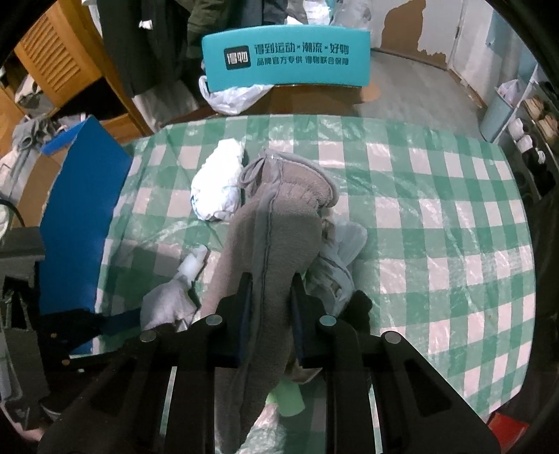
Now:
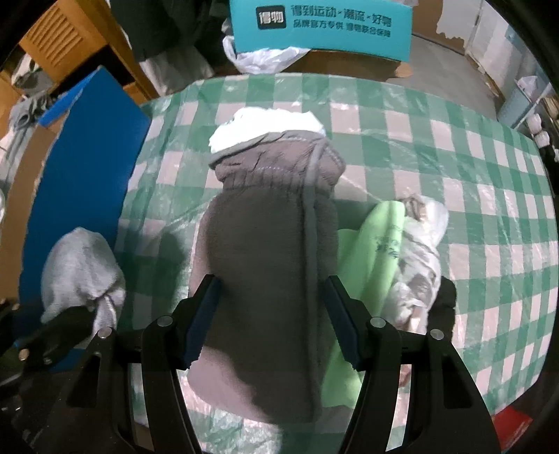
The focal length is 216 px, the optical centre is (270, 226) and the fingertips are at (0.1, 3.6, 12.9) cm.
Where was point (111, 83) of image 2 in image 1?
[99, 130]
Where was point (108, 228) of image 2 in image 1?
[97, 246]
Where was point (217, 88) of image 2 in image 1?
[181, 133]
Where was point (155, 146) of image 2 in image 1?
[134, 181]
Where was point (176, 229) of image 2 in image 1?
[144, 248]
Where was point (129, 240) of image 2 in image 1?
[111, 255]
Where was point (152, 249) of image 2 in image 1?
[126, 262]
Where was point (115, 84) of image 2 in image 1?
[102, 131]
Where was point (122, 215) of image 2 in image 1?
[108, 236]
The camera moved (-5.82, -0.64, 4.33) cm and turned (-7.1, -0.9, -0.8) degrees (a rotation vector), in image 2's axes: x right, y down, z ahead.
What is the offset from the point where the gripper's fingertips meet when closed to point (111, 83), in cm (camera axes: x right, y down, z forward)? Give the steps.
In image 1: (99, 130)
Lens distortion: too large to triangulate
Depth by eye: about 14.4 cm
Right of the camera: about -17.1 cm
Down from the camera: about -15.3 cm
From the fingertips = (right, down, depth) - fingertips = (-17.1, -15.3, 14.4) - (0.1, 3.6, 12.9) = (-17.2, -18.9, 1.5) cm
Between the fingers? no
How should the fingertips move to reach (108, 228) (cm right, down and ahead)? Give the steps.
In image 1: (97, 246)
Lens distortion: too large to triangulate
Depth by eye: about 18.3 cm
Right of the camera: about -17.3 cm
Down from the camera: about 0.3 cm
From the fingertips = (right, down, depth) - fingertips = (-17.3, 0.3, 18.3) - (0.1, 3.6, 12.9) = (-17.4, -3.3, 5.4) cm
Between the fingers? no
